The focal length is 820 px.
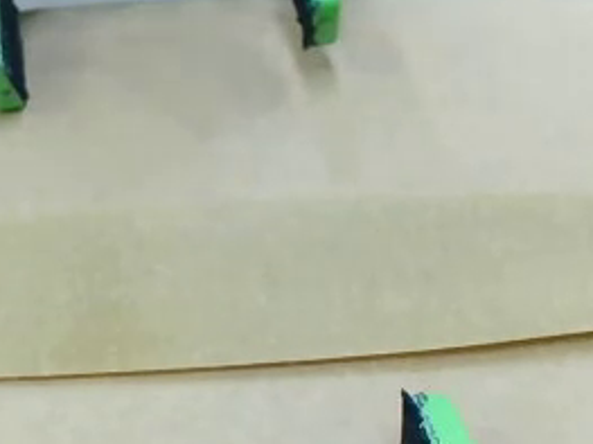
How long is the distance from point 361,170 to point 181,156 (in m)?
0.057

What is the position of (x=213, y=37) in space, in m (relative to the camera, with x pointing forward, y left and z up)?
(0.299, 0.029, 0.069)

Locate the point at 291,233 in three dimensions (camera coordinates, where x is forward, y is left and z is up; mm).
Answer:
(237, 1, -3)

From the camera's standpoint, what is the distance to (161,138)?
0.262 metres

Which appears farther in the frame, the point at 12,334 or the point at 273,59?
the point at 273,59

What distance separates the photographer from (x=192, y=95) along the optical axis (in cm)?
27.8

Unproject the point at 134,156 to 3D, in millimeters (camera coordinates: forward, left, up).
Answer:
(256, 51, 21)

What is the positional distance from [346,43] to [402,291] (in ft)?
0.365

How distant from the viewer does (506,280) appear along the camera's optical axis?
0.228m

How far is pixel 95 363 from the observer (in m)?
0.179

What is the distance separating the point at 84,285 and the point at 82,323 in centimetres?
1.8

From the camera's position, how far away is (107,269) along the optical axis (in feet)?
0.735

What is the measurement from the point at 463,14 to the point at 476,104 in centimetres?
5.3

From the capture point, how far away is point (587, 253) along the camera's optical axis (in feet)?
0.771

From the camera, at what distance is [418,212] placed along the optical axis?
9.62 inches

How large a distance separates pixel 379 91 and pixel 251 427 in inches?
6.03

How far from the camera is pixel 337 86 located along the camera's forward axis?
281 mm

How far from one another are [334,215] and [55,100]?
10.7 centimetres

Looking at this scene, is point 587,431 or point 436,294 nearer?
point 587,431

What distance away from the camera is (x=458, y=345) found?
213 millimetres
